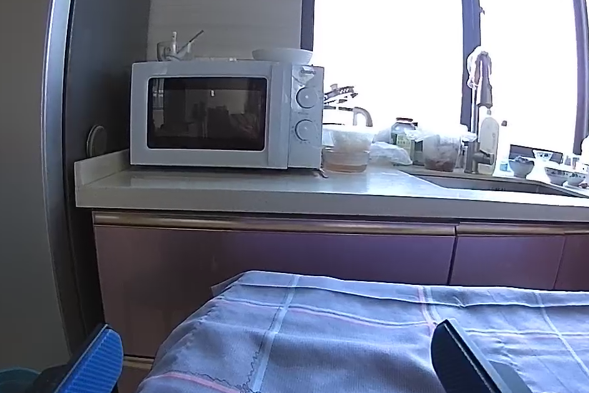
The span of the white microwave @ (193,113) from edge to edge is 235 mm.
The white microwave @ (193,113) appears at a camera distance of 828 mm.
